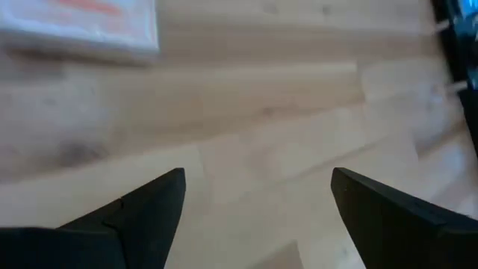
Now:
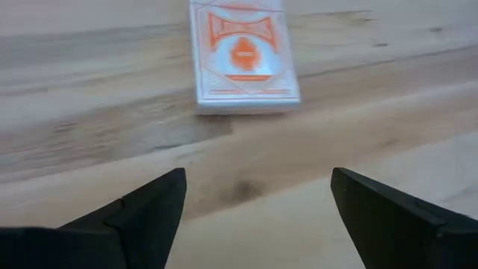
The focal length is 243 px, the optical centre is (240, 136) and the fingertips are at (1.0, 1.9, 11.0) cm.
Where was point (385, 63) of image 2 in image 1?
[271, 27]
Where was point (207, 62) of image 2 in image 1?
out of view
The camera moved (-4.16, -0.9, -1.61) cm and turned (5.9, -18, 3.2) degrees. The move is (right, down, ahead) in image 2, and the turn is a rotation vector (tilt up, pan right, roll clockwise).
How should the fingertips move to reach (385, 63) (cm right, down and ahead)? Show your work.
Match in image 1: (271, 27)
Lens distortion: small
Corrected for the turn = (271, 27) rotated by (-5.9, 18, -3.2) degrees = (345, 44)
Shift in x = 345 - 385 = -40 px
Pixels from centre = 345 - 240 = 105 px
Depth = (focal length · move right - pixels from centre · move ahead) / shift = (243 · (-4.16) - 105 · (-1.61)) / (-40) = (-1010.88 - (-169.05)) / (-40) = -841.83 / (-40) = 21.0 cm
Right of the camera ≈ 12.6 cm
Down from the camera ≈ -6.5 cm
From the fingertips = (right, down, depth) - fingertips = (12.6, -6.5, 21.0) - (1.0, 1.9, 11.0) = (11.6, -8.4, 10.0) cm
Between the fingers? no
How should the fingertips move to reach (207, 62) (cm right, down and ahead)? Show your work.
Match in image 1: out of view, so can't triangulate
Estimated depth ≈ 14.3 cm
Right of the camera = (x - centre x) · depth / focal length = (207 - 240) · 14.3 / 243 = -1.9 cm
Down from the camera = (y - centre y) · depth / focal length = (62 - 136) · 14.3 / 243 = -4.4 cm
From the fingertips = (right, down, depth) - fingertips = (-1.9, -4.4, 14.3) - (1.0, 1.9, 11.0) = (-2.9, -6.3, 3.3) cm
Between the fingers? no
